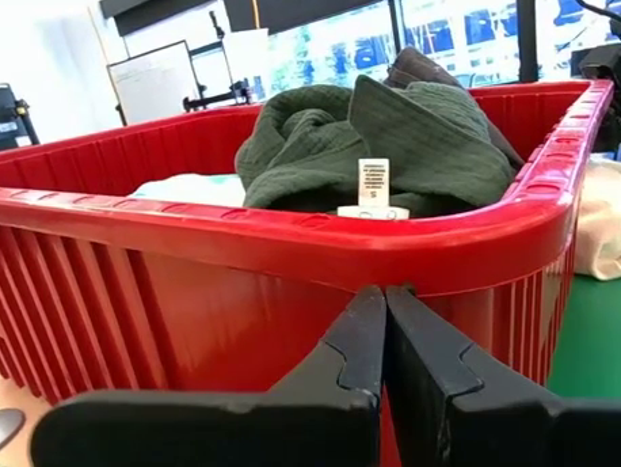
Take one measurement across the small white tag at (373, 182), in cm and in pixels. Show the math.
Actual size ≈ 2.7 cm
Opposite edges: (373, 159), (373, 207)
Size in the image = 207 - 159 = 48 px
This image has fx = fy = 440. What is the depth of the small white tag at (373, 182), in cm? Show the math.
Distance from the camera = focal length · actual size / size in the image = 440 · 2.7 / 48 = 24.8 cm
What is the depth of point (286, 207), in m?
0.28
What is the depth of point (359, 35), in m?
3.54
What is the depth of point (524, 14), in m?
1.04
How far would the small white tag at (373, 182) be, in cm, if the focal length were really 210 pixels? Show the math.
Distance from the camera = focal length · actual size / size in the image = 210 · 2.7 / 48 = 11.8 cm
